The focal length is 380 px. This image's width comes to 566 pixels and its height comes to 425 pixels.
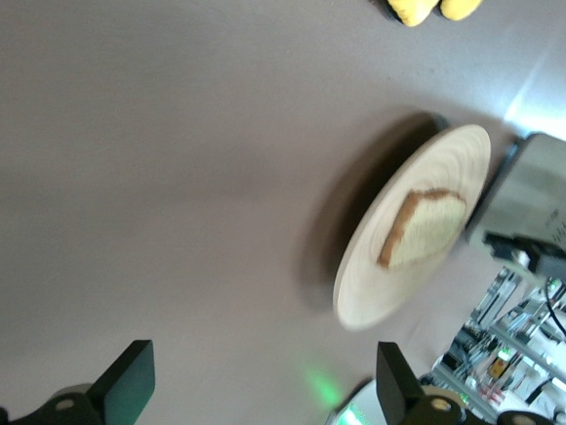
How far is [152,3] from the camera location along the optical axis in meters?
0.20

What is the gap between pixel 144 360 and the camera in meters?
0.14

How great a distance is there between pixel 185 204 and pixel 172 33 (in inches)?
4.50

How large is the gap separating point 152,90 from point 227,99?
52 mm

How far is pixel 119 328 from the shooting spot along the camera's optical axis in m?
0.29

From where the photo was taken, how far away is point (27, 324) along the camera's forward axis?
0.24 meters

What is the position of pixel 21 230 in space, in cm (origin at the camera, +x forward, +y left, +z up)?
(21.1, 14.5, -1.0)

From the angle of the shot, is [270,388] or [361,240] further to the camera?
[270,388]

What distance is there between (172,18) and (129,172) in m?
0.09

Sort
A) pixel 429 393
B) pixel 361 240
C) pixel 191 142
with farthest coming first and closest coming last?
pixel 361 240 > pixel 191 142 > pixel 429 393

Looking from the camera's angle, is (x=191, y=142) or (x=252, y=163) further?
(x=252, y=163)

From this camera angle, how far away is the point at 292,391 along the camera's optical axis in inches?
23.54

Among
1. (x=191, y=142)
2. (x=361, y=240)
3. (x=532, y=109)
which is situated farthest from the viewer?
(x=532, y=109)

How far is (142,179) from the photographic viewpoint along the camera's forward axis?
24.3cm

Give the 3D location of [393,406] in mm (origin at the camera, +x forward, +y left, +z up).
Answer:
(122, -36, -64)

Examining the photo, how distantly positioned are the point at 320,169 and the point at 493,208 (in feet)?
1.61

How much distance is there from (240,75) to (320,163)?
0.13 metres

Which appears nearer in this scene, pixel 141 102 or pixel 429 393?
pixel 429 393

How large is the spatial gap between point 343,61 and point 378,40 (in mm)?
42

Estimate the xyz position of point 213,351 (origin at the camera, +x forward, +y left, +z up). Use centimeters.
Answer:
(39.6, 7.3, -14.6)

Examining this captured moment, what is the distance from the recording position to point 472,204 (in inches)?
22.54

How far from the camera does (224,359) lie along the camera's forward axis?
0.42 meters

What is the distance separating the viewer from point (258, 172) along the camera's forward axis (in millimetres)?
306
